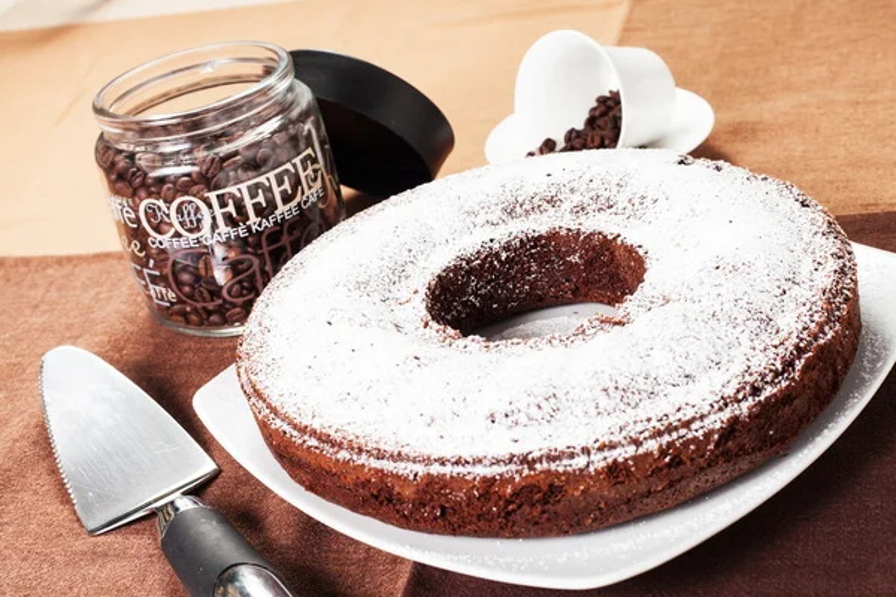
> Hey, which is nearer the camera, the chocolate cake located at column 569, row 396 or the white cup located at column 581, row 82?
the chocolate cake
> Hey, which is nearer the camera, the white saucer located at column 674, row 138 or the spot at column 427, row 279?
the spot at column 427, row 279
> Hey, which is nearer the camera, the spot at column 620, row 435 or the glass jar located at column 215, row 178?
the spot at column 620, row 435
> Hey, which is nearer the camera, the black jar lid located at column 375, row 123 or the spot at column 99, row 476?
the spot at column 99, row 476
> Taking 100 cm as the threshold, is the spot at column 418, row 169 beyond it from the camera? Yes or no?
no
